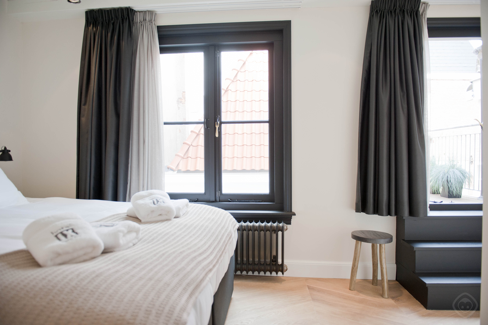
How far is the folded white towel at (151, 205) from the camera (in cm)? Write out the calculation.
Edges: (127, 212), (174, 208)
Physical size ≈ 28.9 cm
Apparent size = sqrt((174 - 127)^2 + (212 - 208)^2) = 47 px
Focal length ≈ 320 px
Distance from the camera = focal length * physical size / apparent size = 320 * 28.9 / 47 = 196.8 cm
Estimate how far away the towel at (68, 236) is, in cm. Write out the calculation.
Edges: (26, 247), (98, 236)
Physical size ≈ 26.2 cm
Apparent size = sqrt((98 - 26)^2 + (247 - 236)^2) = 73 px
Distance from the camera = focal length * physical size / apparent size = 320 * 26.2 / 73 = 114.8 cm
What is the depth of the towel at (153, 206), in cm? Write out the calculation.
Edges: (134, 210), (173, 205)
Physical size ≈ 23.1 cm
Apparent size = sqrt((173 - 134)^2 + (210 - 205)^2) = 39 px
Distance from the camera = focal length * physical size / apparent size = 320 * 23.1 / 39 = 189.5 cm
